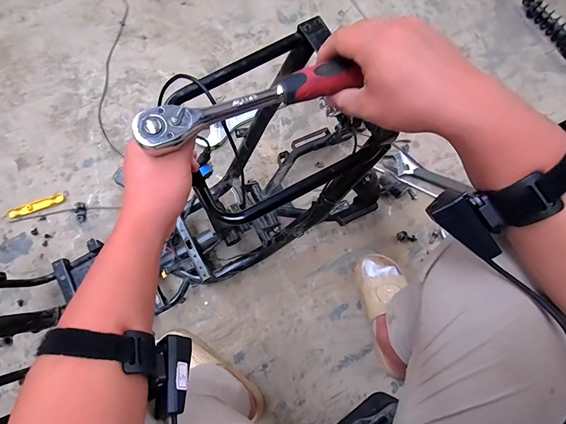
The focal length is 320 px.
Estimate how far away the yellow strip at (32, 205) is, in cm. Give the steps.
Edge pixels: (6, 216), (65, 197)
True size across the line of sight: about 16.6 cm
Apparent size = sqrt((65 - 6)^2 + (216 - 197)^2) = 62 px
Depth = focal length * true size / apparent size = 320 * 16.6 / 62 = 85.7 cm
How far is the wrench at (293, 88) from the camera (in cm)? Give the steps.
Edge pixels: (134, 138), (362, 72)
True size across the line of sight: about 22.9 cm
Apparent size = sqrt((362 - 134)^2 + (138 - 72)^2) = 237 px
Depth = focal length * true size / apparent size = 320 * 22.9 / 237 = 30.9 cm
